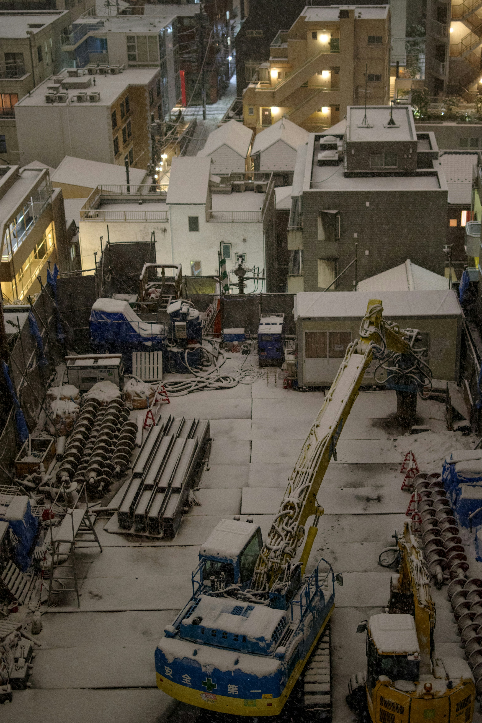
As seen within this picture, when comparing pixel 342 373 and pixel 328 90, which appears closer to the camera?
pixel 342 373

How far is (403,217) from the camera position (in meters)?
37.4

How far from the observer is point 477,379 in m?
29.3

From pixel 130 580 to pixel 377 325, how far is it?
9.32 metres

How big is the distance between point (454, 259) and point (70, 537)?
28537 millimetres

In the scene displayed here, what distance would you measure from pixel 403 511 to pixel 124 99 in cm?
4918

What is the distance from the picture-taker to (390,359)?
29187 mm

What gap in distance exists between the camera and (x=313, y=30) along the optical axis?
217 ft

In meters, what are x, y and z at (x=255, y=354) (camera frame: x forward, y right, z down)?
(36.96, 0.56, -0.28)

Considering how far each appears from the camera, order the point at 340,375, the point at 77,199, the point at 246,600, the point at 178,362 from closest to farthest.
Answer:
the point at 246,600
the point at 340,375
the point at 178,362
the point at 77,199

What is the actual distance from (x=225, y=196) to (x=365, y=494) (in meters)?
24.9

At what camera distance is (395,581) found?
21.2m

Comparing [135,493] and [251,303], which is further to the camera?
[251,303]

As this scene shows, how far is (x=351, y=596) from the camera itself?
23.0 metres

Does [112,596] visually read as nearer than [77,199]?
Yes

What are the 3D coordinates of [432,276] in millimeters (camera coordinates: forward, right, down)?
(37296, 7434, -3288)

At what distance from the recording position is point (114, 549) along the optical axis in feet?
83.2

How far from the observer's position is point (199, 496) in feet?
90.3

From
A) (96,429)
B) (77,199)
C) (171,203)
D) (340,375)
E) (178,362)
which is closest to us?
(340,375)

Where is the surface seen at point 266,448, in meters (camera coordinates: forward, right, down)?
(29.99, 0.81, 2.70)

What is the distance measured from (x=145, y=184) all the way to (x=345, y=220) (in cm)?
2477

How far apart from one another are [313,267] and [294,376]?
6.53 metres

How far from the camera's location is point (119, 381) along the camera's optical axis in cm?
3320
